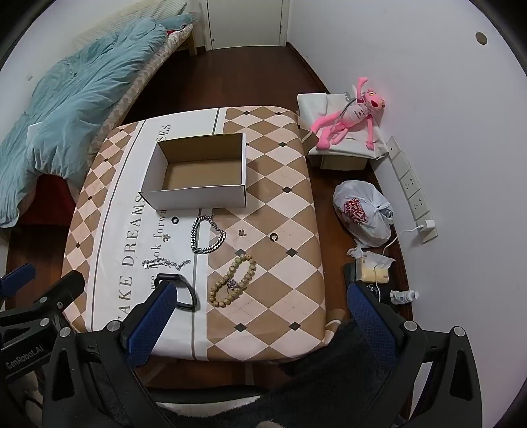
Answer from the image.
If the pink plush toy is struck on the side facing away from the jewelry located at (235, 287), which way does it get knocked from the camera's view, right or left?
Answer:
left
Which direction, right or left, should a viewer glance to move from the pink plush toy over to the jewelry in this picture?
Answer:
left
Pulled directly away from the camera, would the jewelry lead the way ahead of the pink plush toy?
Answer:
no
Stretching a string straight from the camera to each, which of the pink plush toy or the jewelry needs more string?
Answer:
the pink plush toy
If you scatter-plot the objects' pixel coordinates on matplotlib's default y-up axes without inverting them, which of the pink plush toy or the jewelry is plotted higher?
Answer:
the jewelry
